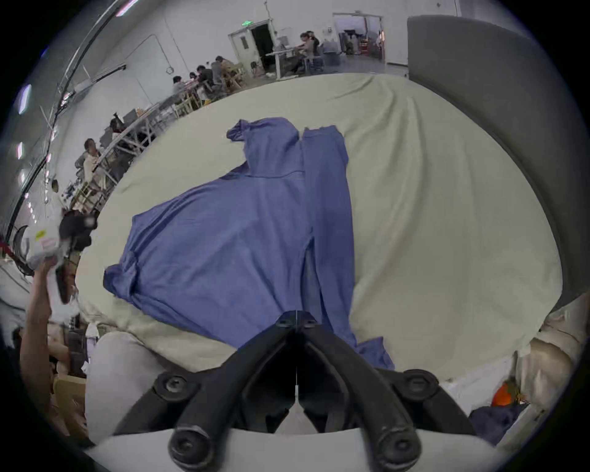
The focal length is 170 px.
### How far would I have to move to get from the spot at x=353, y=191 to the spot at x=422, y=173 in a straight line? I need it in cm. Return JSON.
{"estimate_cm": 14.8}

### Could you estimate how far the spot at x=151, y=313 is from the camera? I need it in cm. Return JSON.
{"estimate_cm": 22.8}

### Distance between the spot at x=151, y=313 and the spot at x=319, y=88 please
I need it in cm. Return JSON.
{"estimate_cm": 99.4}

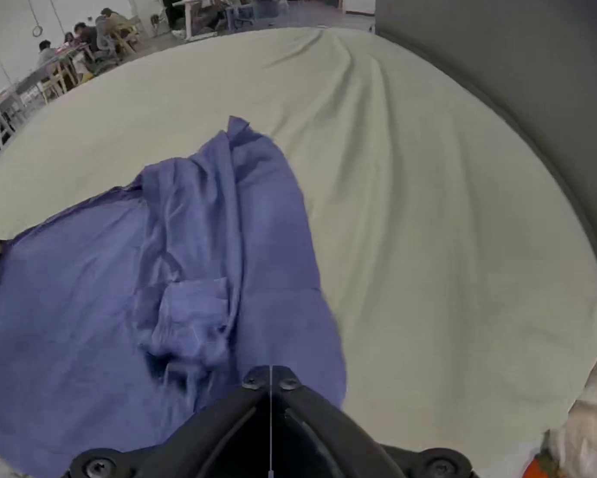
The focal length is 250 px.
### How far would I have to move to get from the spot at x=120, y=147 to the spot at x=341, y=147 in a straight line? I need it in cm. Return JSON.
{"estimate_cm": 37.4}

### Could you estimate how far the spot at x=264, y=64 is from the camera? I need it in cm. Return JSON.
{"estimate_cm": 52.8}

### Distance between the spot at x=264, y=64 and the spot at x=82, y=353 please
I need it in cm. Return JSON.
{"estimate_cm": 68.3}

